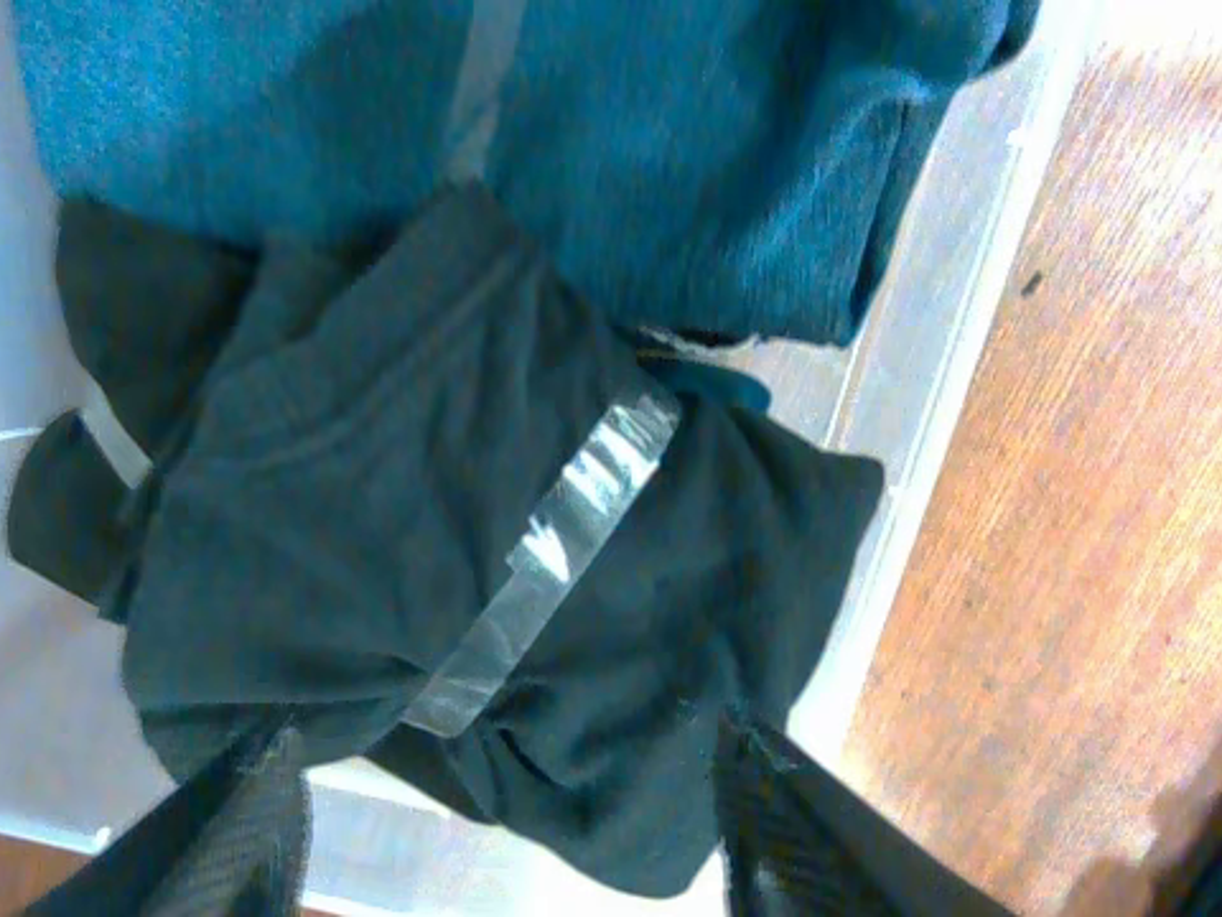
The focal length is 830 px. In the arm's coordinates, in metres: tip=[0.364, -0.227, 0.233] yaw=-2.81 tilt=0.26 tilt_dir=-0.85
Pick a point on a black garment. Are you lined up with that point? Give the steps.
Black garment: at (403, 398)
Going straight down, the gripper lands at: (556, 521)
Gap right in the image ≈ -0.034 m
Gap up in the image ≈ 0.028 m
Image right, in the arm's axes = (cos(yaw), sin(yaw)) = (cos(-2.81), sin(-2.81)) = (-0.946, -0.326)
Image up, in the arm's axes = (-sin(yaw), cos(yaw)) = (0.326, -0.946)
Move = gap right × image right + gap up × image up = -0.034 × (-0.946, -0.326) + 0.028 × (0.326, -0.946) = (0.041, -0.015) m
Goal = tip + move = (0.364, -0.227) + (0.041, -0.015) = (0.405, -0.242) m
Distance to move = √(0.041² + (-0.015)²) = 0.044 m
Lined up (within 0.02 m)? 0.044 ≥ 0.02, so no
